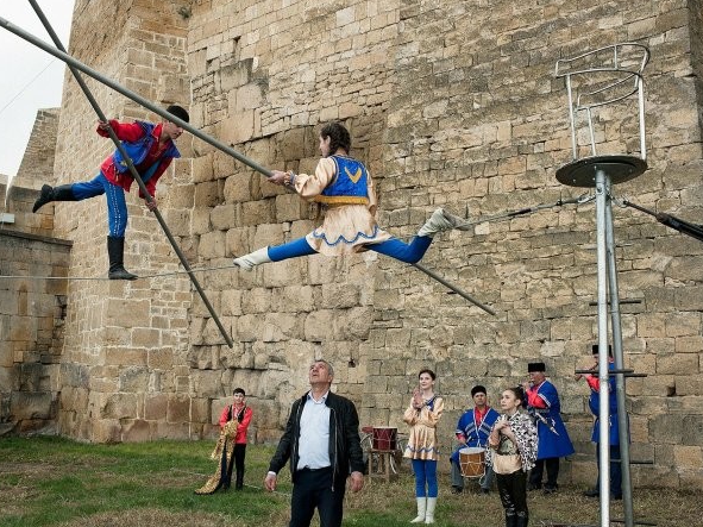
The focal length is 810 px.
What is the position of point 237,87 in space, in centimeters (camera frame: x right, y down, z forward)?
(-173, -267, 1235)

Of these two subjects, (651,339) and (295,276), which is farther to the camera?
(295,276)

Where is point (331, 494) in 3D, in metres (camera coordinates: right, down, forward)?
(-0.12, 1.36, 4.80)

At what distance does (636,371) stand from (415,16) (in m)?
5.07

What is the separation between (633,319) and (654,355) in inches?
15.6

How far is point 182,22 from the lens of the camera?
519 inches

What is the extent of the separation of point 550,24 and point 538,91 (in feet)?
2.50

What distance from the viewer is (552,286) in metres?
8.46

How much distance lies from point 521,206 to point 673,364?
2.28 m

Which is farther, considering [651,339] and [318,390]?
[651,339]

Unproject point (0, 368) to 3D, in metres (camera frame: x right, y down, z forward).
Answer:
(-5.44, 1.62, 12.60)

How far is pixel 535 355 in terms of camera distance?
846 centimetres

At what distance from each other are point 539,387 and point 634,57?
344 centimetres

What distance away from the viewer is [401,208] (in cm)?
975

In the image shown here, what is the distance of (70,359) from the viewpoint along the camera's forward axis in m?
12.9

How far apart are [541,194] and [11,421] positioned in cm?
890

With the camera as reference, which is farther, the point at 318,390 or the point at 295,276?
the point at 295,276

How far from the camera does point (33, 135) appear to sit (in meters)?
17.3

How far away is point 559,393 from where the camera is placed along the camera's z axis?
26.9ft

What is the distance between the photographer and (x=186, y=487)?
797 centimetres

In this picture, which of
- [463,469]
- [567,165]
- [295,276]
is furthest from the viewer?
[295,276]

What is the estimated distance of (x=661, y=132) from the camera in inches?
316

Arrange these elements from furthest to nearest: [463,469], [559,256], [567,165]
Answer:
[559,256], [463,469], [567,165]
